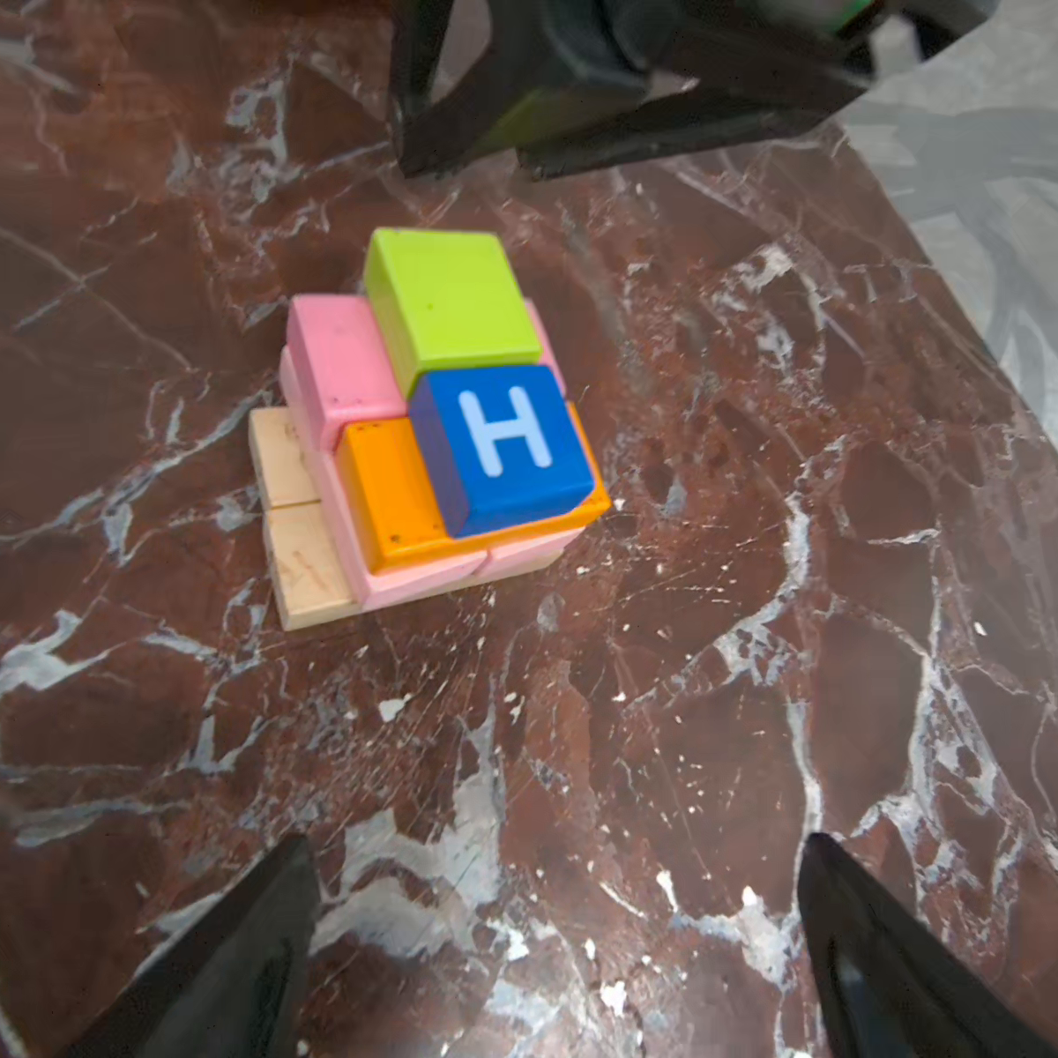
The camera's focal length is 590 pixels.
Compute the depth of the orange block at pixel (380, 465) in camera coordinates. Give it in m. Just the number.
0.122

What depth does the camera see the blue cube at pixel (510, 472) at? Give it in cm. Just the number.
11.8

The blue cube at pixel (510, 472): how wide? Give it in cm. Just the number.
3.2

